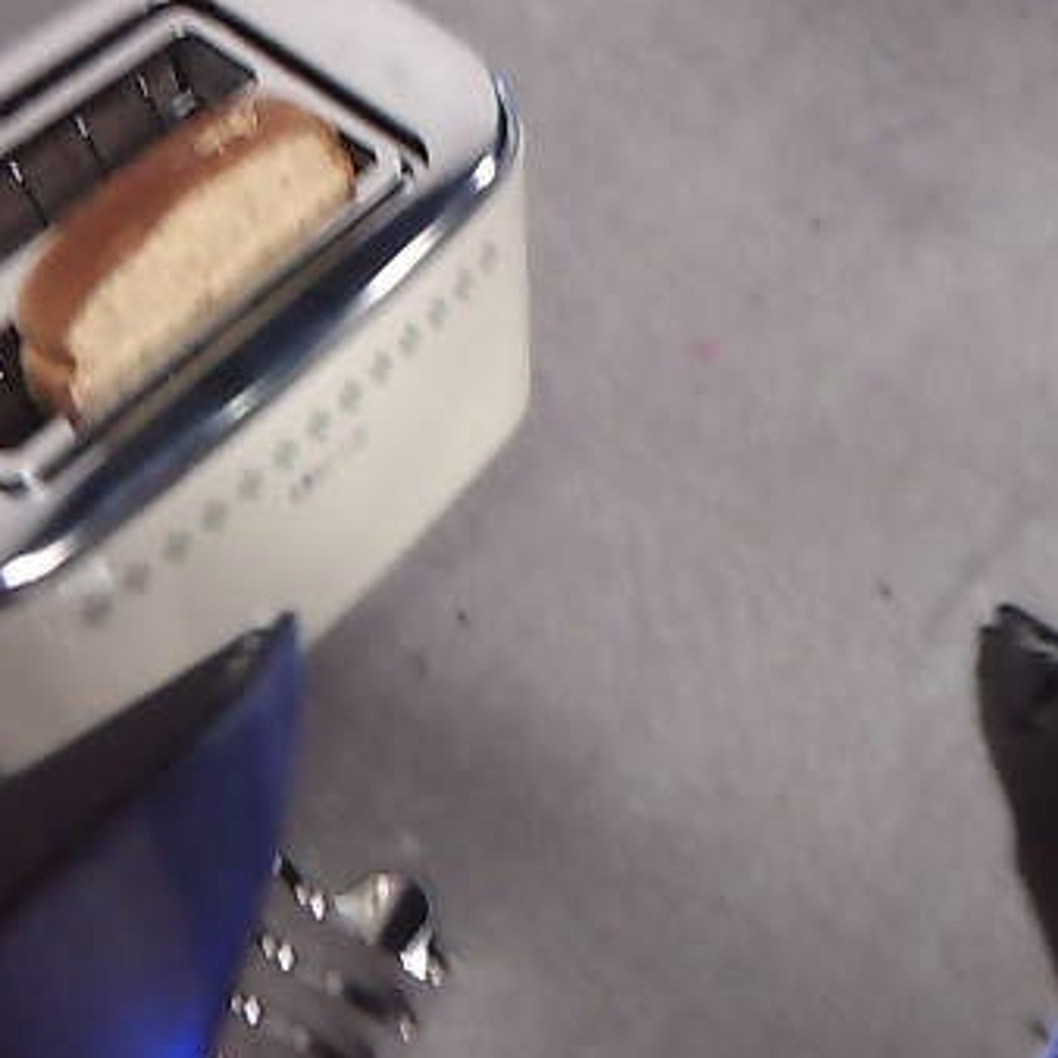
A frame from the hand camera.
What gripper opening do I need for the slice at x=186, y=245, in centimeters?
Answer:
4.8 centimeters
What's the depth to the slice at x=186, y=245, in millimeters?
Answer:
398 millimeters
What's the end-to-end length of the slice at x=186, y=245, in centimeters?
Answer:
11.5 centimeters
